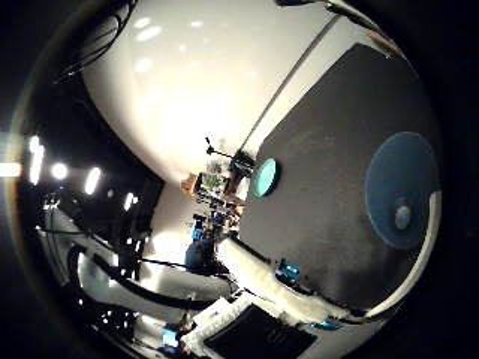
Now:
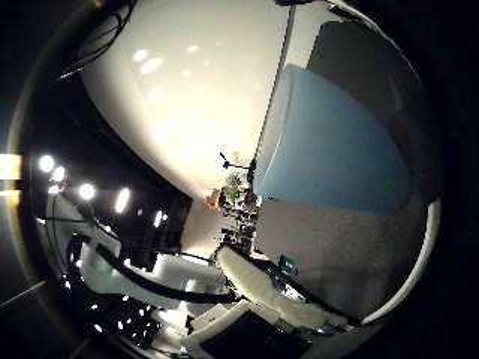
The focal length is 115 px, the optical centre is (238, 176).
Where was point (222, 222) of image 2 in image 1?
[194, 207]
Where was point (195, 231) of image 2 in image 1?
[166, 215]
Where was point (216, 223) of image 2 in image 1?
[188, 209]
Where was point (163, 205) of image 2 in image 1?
[135, 187]
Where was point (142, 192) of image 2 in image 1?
[114, 171]
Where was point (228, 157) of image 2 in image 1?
[213, 144]
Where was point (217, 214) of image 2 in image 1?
[191, 200]
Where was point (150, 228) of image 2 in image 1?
[120, 211]
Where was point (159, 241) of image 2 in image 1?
[129, 226]
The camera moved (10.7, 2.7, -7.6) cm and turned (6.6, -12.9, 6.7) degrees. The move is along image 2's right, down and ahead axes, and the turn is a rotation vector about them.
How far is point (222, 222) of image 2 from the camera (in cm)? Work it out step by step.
In image 1: (194, 207)
Lens distortion: small
Corrected for the turn = (194, 207) rotated by (-6.6, 12.9, -6.7) degrees = (225, 223)
Parallax in x = 225 - 222 = 3 px, too small to triangulate
Depth by eye ≈ 494.2 cm
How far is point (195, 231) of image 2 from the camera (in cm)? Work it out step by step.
In image 1: (166, 215)
Lens distortion: too large to triangulate
Depth by eye ≈ 478.5 cm
